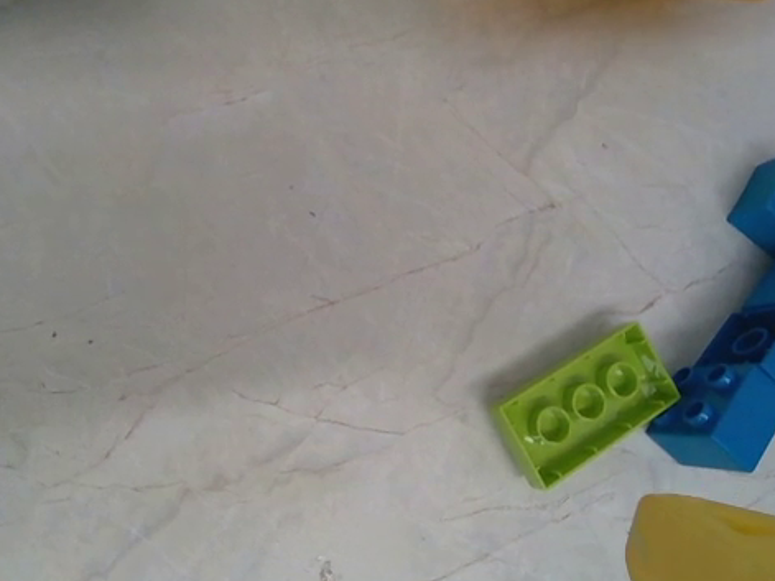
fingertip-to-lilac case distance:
lilac case not visible
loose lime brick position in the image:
(588,402)
